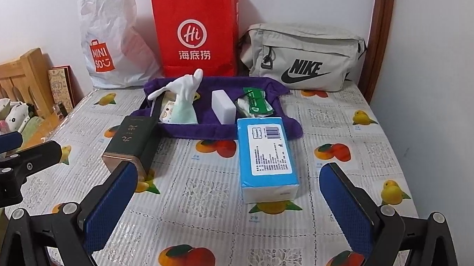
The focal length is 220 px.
> Would the blue tissue pack be too wide for fingers opened to 6 in?
A: Yes
B: No
B: No
> Tell me which way the dark green box near x=130, y=143 should move sideways to be centred in the frame.
A: left
B: right
B: right
> In screen terms, is the blue tissue pack up or down from the white sponge block near x=223, y=106?
A: up
B: down
B: down
> To bring the green packet to the white rubber glove, should the robot move it toward the left or the right side of the image?
A: right
B: left
B: left
> Keeping the white rubber glove where it is, which way must the blue tissue pack be moved to reach it, right or left?
A: left
B: right
A: left
